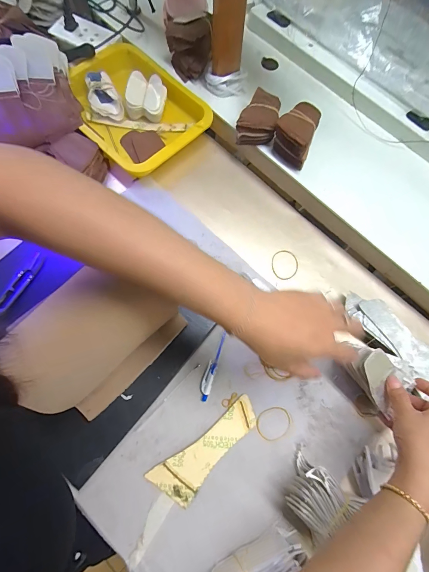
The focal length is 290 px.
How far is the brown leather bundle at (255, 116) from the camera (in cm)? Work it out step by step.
Edge pixels: (260, 87), (244, 145)
Real span ≈ 10.2 cm
Apparent span = √((260 - 244)² + (145 - 87)²) = 60 px
Depth = focal length × real span / apparent span = 290 × 10.2 / 60 = 49.3 cm
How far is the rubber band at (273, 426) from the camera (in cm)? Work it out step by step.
Edge pixels: (256, 424), (291, 424)
Real span ≈ 4.9 cm
Apparent span = 291 - 256 = 35 px
Depth = focal length × real span / apparent span = 290 × 4.9 / 35 = 40.6 cm
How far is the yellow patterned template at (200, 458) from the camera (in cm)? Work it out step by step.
Edge pixels: (246, 395), (163, 492)
Real span ≈ 17.0 cm
Apparent span = √((246 - 163)² + (492 - 395)²) = 128 px
Depth = focal length × real span / apparent span = 290 × 17.0 / 128 = 38.5 cm
